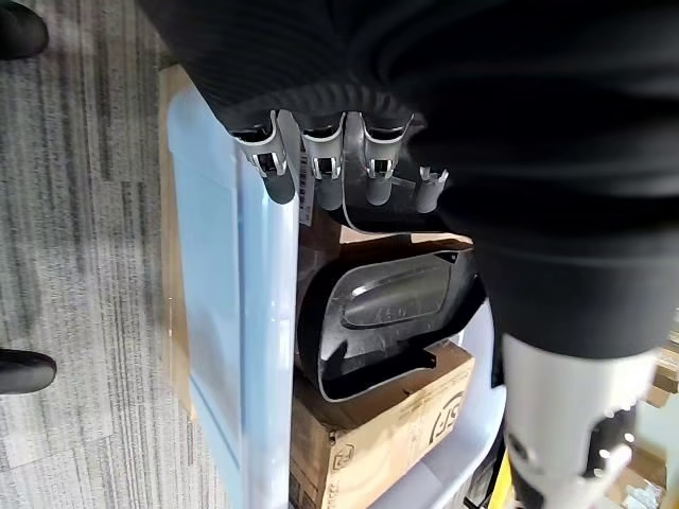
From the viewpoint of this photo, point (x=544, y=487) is 0.066 m away.
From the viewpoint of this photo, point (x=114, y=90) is 0.504 m away.
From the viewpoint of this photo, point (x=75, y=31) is 0.459 m away.
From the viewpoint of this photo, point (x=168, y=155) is 0.566 m away.
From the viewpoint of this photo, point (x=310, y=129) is 0.132 m away.
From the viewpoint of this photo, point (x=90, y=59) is 0.478 m away.
